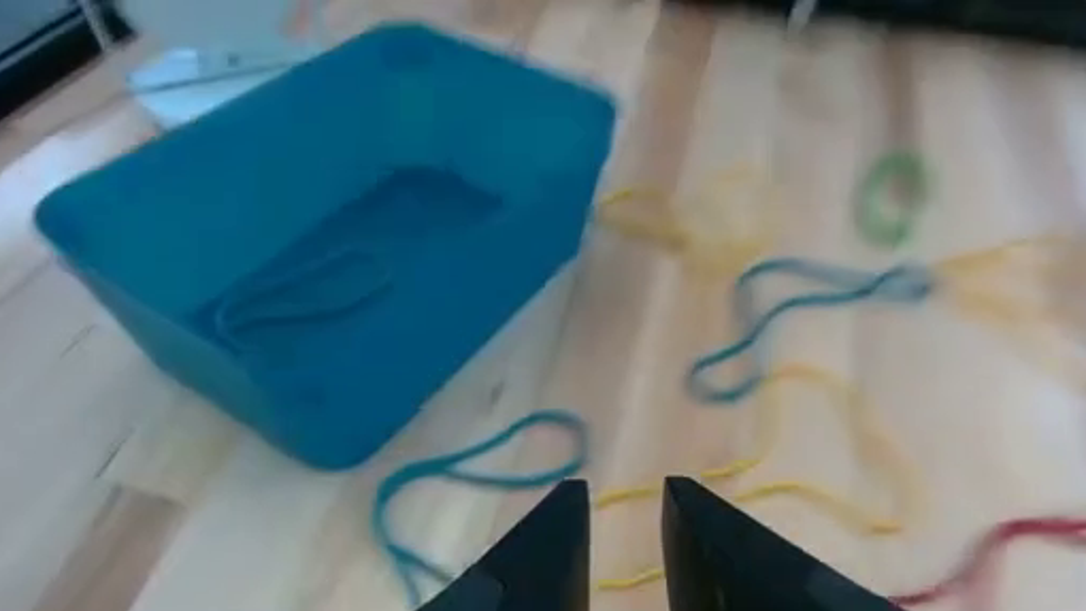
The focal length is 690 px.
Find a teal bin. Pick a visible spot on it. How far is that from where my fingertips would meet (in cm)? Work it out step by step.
Where the fingertips would meet: pixel (633, 511), depth ≈ 11.0 cm
Teal bin: pixel (316, 243), depth ≈ 31.2 cm
Forward = object depth - fingertip depth = 31.2 - 11.0 = 20.2 cm
Right of the fingertips ≈ -12.5 cm
Down from the fingertips ≈ -8.6 cm
Total distance = √(forward² + right² + down²) = √(20.2² + (-12.5)² + (-8.6)²) = 25.3 cm
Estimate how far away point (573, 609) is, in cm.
6.9
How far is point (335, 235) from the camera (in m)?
0.317
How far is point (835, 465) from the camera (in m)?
0.254
